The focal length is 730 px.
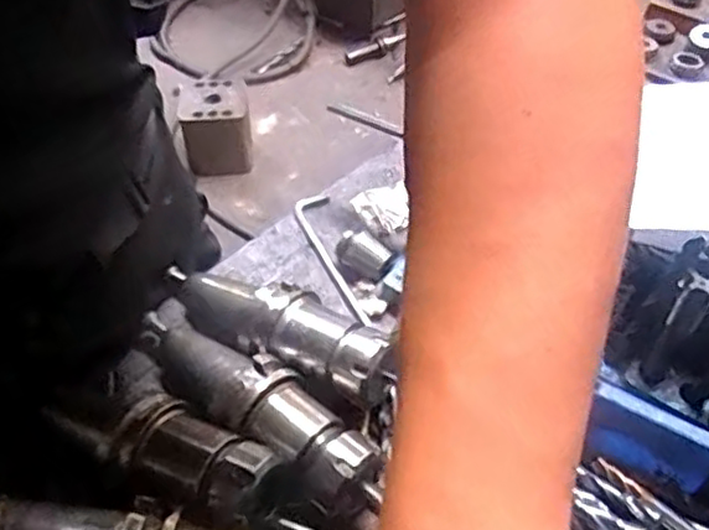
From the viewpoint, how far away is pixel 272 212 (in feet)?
5.762

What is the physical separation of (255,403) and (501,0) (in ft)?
1.000

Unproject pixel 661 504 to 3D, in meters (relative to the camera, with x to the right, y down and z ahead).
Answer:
(0.163, 0.127, 0.389)

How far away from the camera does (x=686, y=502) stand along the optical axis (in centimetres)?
39.3

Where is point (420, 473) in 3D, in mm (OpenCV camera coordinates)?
(19, 59, 208)

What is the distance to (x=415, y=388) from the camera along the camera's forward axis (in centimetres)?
21.7

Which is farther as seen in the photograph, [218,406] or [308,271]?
[308,271]

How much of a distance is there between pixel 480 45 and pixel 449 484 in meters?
0.126

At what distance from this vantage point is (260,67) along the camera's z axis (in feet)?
6.866

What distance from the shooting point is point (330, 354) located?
46.7 cm

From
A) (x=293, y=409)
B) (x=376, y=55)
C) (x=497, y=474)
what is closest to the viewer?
(x=497, y=474)

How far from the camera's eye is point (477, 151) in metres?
0.209

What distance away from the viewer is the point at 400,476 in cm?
21.2

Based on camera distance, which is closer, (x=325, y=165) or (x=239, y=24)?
(x=325, y=165)

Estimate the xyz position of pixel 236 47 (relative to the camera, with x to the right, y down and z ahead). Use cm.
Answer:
(-35.3, -64.9, 218.7)

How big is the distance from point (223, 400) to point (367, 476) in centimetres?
10.1

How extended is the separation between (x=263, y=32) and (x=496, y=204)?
2128mm

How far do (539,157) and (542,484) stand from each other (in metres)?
0.091

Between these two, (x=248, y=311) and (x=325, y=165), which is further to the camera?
(x=325, y=165)

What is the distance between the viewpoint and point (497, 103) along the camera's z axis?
209 mm

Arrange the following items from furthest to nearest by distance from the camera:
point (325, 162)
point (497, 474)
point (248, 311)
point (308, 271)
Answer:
point (325, 162) → point (308, 271) → point (248, 311) → point (497, 474)

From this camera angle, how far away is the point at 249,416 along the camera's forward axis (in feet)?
1.457

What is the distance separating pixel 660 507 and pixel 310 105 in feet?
5.747
